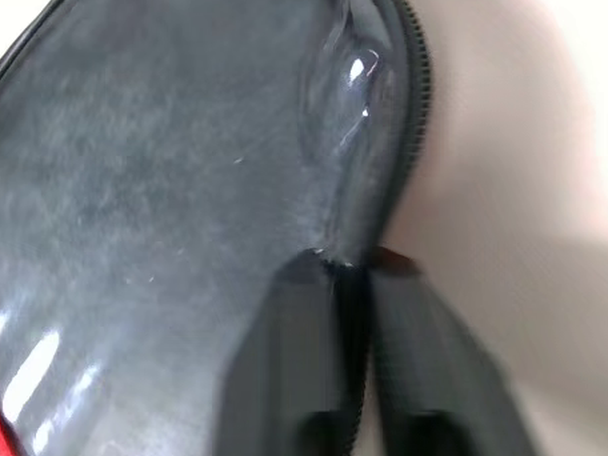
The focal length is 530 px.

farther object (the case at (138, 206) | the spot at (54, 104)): The spot at (54, 104).
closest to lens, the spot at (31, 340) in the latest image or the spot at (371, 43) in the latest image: The spot at (371, 43) in the latest image.
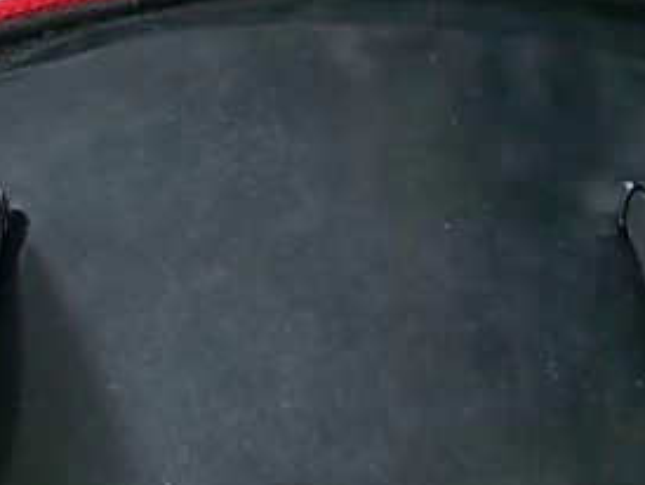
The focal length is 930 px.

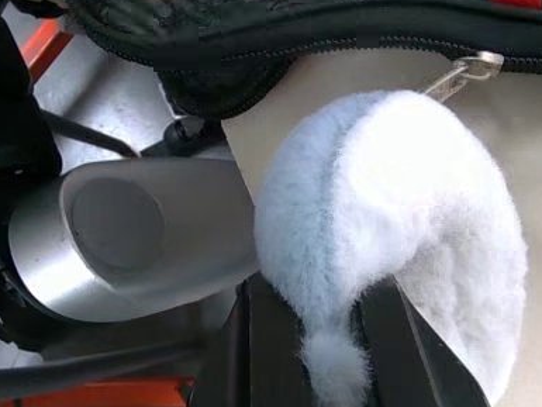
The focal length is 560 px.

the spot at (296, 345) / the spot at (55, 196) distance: 0.242 m.
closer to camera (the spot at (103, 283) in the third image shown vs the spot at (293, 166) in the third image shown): The spot at (293, 166) in the third image shown.
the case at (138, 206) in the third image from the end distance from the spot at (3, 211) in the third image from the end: 0.059 m.
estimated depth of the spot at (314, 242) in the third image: 0.074 m.
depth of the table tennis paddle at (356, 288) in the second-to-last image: 0.102 m.
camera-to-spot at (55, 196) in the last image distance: 0.282 m.
